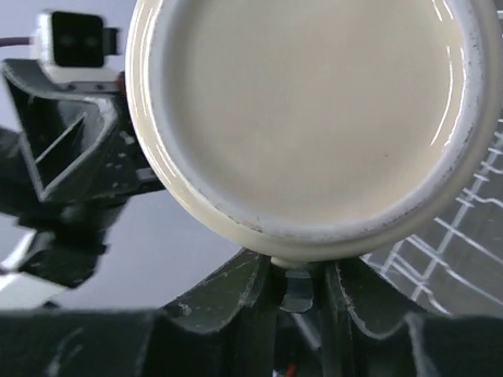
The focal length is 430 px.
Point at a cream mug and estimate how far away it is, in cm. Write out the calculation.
Location: (315, 56)
Edge pixels: (126, 82), (502, 82)
Size in the image = 502 - 126 = 376 px
Real size ≈ 8.3 cm
Distance from the camera = focal length × real size / size in the image = 430 × 8.3 / 376 = 9.5 cm
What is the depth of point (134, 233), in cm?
83.9
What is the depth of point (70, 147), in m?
0.250
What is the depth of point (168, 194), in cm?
84.1
